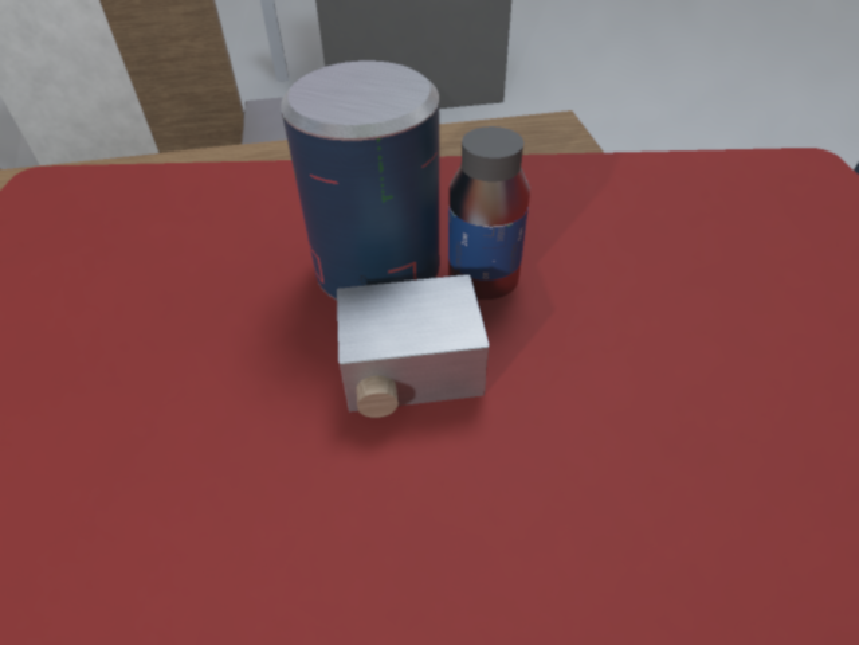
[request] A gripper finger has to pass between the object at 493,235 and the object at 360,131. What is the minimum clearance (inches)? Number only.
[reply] 0.2
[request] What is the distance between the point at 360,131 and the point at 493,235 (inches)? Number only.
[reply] 3.5
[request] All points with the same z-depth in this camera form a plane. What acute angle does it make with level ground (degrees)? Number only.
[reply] 44
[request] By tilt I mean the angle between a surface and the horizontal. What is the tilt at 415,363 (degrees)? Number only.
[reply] 90
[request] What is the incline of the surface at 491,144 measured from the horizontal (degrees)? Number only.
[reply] 0
